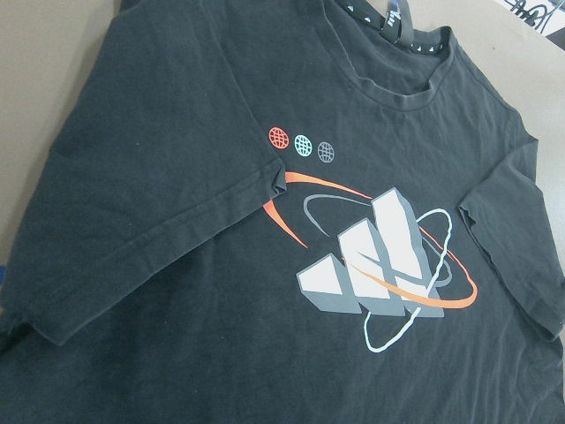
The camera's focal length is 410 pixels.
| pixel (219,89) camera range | 29.5 cm. |
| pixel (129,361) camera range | 23.1 cm. |
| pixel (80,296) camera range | 20.7 cm. |
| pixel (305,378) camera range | 29.1 cm. |
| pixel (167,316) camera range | 24.7 cm. |
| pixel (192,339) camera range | 25.3 cm. |
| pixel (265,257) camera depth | 29.1 cm. |
